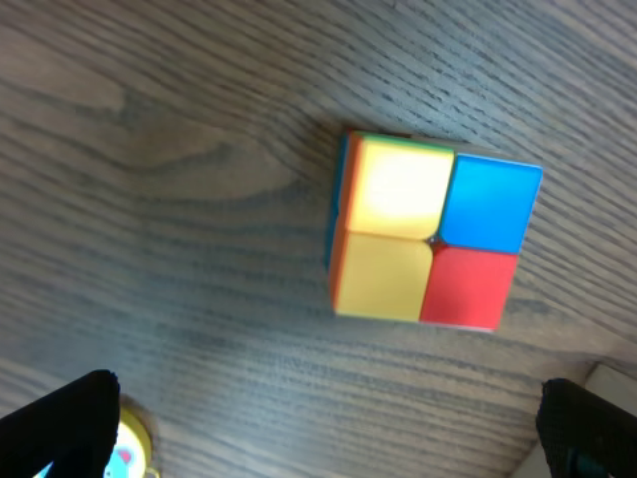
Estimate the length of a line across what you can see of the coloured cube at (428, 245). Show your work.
True span ≈ 5.0 cm
Edge pixels: (418, 320), (443, 142)
Span in the image = √((443 - 418)² + (320 - 142)²) = 180 px
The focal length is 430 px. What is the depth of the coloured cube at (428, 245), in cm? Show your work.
Depth = focal length · true span / span in the image = 430 · 5.0 / 180 = 11.9 cm
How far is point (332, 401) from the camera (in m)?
0.19
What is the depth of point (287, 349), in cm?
18.3
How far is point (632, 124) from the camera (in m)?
0.16
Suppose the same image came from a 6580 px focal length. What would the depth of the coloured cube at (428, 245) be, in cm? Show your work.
Depth = focal length · true span / span in the image = 6580 · 5.0 / 180 = 182.8 cm
